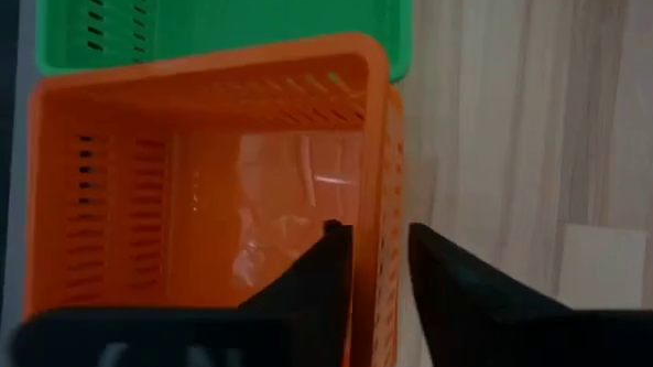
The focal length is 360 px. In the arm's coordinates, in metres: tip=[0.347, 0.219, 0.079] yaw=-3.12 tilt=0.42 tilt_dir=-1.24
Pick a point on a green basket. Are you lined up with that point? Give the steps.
Green basket: pixel (116, 21)
Spot straight below the gripper: (387, 242)
Gap right in the image ≈ -0.139 m
Gap up in the image ≈ 0.104 m
Image right, in the arm's axes = (cos(yaw), sin(yaw)) = (cos(-3.12), sin(-3.12)) = (-1.000, -0.022)
Image up, in the arm's axes = (-sin(yaw), cos(yaw)) = (0.022, -1.000)
Move = gap right * image right + gap up * image up = -0.139 * (-1.000, -0.022) + 0.104 * (0.022, -1.000) = (0.141, -0.101) m
Goal = tip + move = (0.347, 0.219) + (0.141, -0.101) = (0.488, 0.118) m
Length of the move = sqrt(0.141^2 + (-0.101)^2) = 0.173 m
Lined up (within 0.02 m)? 0.173 >= 0.02, so no
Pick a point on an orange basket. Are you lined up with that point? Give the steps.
Orange basket: pixel (174, 141)
Spot straight below the gripper: (387, 242)
Gap right in the image ≈ -0.118 m
Gap up in the image ≈ 0.045 m
Image right, in the arm's axes = (cos(yaw), sin(yaw)) = (cos(-3.12), sin(-3.12)) = (-1.000, -0.022)
Image up, in the arm's axes = (-sin(yaw), cos(yaw)) = (0.022, -1.000)
Move = gap right * image right + gap up * image up = -0.118 * (-1.000, -0.022) + 0.045 * (0.022, -1.000) = (0.119, -0.042) m
Goal = tip + move = (0.347, 0.219) + (0.119, -0.042) = (0.466, 0.177) m
Length of the move = sqrt(0.119^2 + (-0.042)^2) = 0.126 m
Lined up (within 0.02 m)? 0.126 >= 0.02, so no
